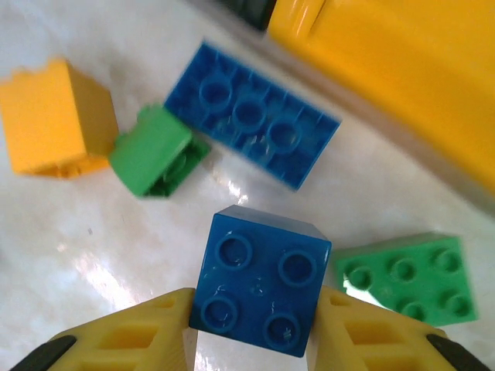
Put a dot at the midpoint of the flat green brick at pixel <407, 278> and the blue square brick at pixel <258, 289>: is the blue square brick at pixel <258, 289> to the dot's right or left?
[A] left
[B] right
A
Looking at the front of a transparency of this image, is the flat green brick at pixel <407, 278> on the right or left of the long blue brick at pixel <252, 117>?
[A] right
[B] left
A
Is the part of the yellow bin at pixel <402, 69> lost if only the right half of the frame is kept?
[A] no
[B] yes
A
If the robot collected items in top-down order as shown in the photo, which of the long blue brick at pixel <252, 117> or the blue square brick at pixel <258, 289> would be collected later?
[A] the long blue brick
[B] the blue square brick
B
